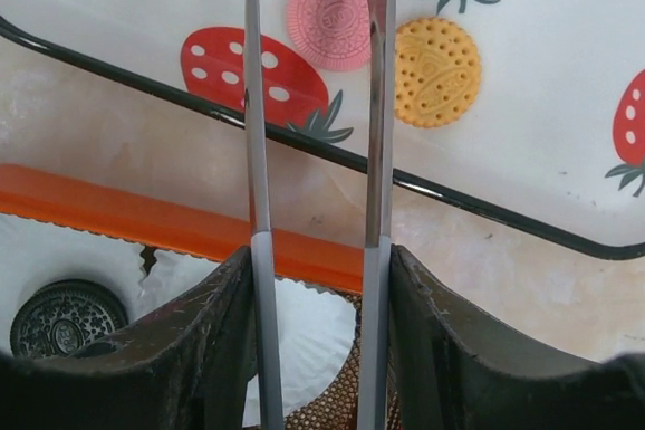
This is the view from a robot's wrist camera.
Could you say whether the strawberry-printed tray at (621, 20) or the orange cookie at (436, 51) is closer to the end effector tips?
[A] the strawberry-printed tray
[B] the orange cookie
[B]

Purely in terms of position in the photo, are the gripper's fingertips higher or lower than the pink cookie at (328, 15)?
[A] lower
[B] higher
[A]

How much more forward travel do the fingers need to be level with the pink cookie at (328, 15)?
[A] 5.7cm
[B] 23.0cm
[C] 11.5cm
[C]

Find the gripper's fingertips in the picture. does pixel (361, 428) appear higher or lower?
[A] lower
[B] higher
[A]

